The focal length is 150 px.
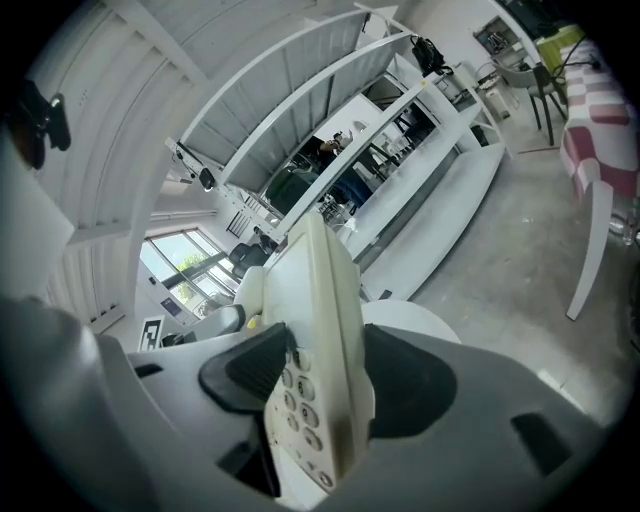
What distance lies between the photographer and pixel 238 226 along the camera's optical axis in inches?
285.34

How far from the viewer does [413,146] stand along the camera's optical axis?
2254 millimetres

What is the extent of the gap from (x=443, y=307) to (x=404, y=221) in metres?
0.936

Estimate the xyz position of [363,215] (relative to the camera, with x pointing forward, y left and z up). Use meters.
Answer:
(1.084, -0.318, 0.268)

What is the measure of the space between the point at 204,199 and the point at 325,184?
317.49 inches

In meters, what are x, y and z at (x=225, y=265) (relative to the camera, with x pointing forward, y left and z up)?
(5.862, 4.113, -0.610)

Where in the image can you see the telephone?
[316, 370]

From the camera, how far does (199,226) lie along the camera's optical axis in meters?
6.007

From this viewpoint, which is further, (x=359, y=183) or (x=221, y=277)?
(x=221, y=277)

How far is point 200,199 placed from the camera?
581.7 cm

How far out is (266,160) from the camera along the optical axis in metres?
0.978

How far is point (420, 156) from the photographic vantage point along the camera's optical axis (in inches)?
37.87

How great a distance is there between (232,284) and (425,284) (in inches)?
241.14

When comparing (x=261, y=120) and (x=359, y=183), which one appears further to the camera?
(x=359, y=183)

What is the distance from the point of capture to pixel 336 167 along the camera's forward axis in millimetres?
702

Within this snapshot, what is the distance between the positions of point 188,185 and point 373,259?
23.537 ft

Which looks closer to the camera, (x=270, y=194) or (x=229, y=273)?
(x=270, y=194)

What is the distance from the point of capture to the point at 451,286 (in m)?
0.812
